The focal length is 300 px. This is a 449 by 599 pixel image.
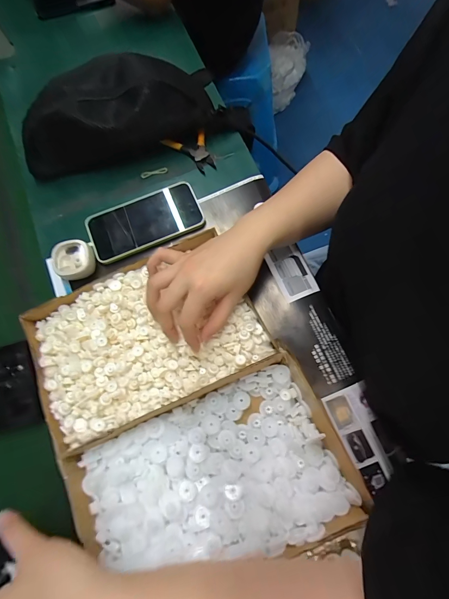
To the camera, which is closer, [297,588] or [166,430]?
[297,588]

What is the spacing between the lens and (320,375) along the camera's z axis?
372mm

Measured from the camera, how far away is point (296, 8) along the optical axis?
4.091 feet

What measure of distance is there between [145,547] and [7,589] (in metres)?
0.111

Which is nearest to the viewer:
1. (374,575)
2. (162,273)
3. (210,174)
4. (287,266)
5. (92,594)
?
(374,575)

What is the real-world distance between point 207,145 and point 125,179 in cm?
13.5

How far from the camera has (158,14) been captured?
55.0cm

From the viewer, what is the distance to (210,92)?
1.662ft

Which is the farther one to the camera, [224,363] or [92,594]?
[224,363]

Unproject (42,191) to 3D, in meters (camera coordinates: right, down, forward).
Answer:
(-0.266, -0.158, 0.443)

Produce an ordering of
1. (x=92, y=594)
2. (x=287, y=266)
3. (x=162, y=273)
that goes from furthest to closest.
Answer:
(x=287, y=266) → (x=162, y=273) → (x=92, y=594)

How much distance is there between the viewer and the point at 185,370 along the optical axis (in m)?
0.364

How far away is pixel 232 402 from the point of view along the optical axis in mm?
359

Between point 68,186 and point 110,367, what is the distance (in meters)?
0.283

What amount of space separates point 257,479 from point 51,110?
0.505m

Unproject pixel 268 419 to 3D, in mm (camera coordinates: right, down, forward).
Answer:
(51, 140, 355)

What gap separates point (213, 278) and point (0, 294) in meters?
0.513

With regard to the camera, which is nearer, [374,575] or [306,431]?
[374,575]

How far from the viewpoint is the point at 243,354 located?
352 millimetres

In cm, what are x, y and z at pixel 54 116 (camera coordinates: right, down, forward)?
(-21.2, -23.0, 37.9)

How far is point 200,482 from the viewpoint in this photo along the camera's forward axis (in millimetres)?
331

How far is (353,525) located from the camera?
0.284 metres

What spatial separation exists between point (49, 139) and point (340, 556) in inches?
23.50
